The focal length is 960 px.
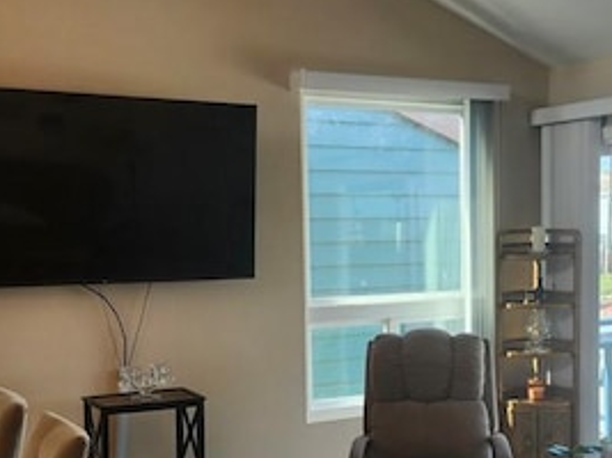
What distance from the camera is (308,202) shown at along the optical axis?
5.09m

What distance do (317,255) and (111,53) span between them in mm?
1430

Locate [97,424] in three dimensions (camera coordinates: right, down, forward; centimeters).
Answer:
(-92, 88, 435)

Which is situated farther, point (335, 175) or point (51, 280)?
point (335, 175)

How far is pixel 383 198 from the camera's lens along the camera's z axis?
5.31m

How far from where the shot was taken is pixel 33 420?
4440 mm

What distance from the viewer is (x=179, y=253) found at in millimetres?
4602

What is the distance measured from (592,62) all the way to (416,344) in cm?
204

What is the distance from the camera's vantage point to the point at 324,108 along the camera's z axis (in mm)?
5145

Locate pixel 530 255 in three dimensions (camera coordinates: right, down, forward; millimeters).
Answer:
(1242, 145, 5228)

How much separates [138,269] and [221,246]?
0.42 metres

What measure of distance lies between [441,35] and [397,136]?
599 millimetres

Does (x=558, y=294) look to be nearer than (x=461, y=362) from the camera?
No

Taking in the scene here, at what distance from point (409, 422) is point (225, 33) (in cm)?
208

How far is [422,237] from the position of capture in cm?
541

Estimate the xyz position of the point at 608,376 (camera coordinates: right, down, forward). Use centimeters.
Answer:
(173, 84, 532)

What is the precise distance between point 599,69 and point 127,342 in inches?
115

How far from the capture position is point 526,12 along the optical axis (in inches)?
200

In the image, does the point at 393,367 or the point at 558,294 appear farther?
the point at 558,294

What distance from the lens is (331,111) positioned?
16.9ft

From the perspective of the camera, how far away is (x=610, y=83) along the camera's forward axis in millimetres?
5194
